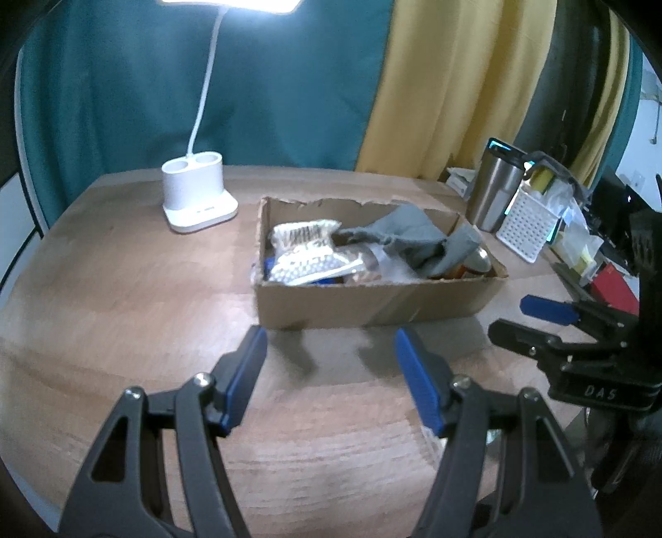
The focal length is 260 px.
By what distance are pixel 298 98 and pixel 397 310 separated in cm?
40.7

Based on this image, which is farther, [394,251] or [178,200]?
[178,200]

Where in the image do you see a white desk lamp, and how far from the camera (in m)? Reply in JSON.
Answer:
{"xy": [195, 199], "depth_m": 0.310}

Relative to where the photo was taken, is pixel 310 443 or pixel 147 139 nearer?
pixel 310 443

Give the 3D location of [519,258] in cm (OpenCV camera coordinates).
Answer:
(36.7, -1.7, 39.0)

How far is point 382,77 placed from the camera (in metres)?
0.38

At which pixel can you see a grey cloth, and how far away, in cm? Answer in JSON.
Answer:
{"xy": [418, 240], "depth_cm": 22.0}

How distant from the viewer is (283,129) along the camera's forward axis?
43.3 centimetres

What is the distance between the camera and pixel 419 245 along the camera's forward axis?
223 mm

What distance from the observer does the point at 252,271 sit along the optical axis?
0.870 feet

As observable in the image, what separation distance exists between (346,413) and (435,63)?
0.57 metres

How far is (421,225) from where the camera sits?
24.6 cm

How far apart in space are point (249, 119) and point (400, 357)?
473 millimetres

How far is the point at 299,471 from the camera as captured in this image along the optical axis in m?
0.13

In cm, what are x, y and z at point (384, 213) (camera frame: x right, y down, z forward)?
(6.4, -6.4, 28.7)

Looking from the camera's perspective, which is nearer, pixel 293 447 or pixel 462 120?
pixel 293 447

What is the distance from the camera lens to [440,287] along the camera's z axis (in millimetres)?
203

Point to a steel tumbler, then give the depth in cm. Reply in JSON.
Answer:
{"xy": [495, 190], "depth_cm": 38.0}

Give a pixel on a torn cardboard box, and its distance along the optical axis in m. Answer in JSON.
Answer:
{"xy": [372, 304], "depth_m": 0.204}

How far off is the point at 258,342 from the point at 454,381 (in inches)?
3.19

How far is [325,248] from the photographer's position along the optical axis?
0.22m
